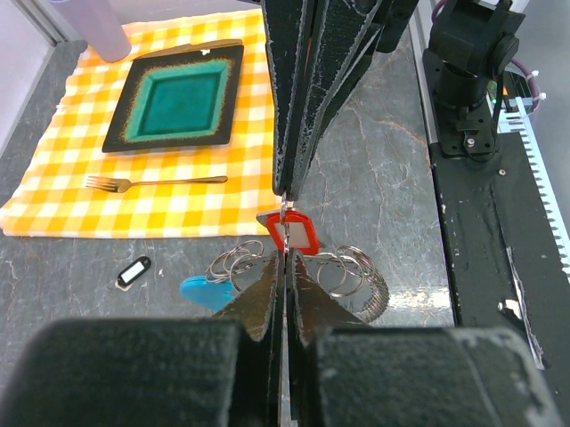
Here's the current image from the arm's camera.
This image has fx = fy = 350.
The image puts the fork @ x=156, y=182 at a depth of 0.51 meters.
A straight line from the fork @ x=156, y=182 to the small black-and-white fob @ x=132, y=273 would be 0.14 meters long.
Seen from the camera, the small black-and-white fob @ x=132, y=273 lies at a depth of 0.45 meters.
Between pixel x=236, y=158 and pixel x=443, y=165, the distance is 0.28 meters.
Pixel x=379, y=249 sits 0.42 meters from the camera.
Pixel x=236, y=158 sits 0.50 meters from the camera.
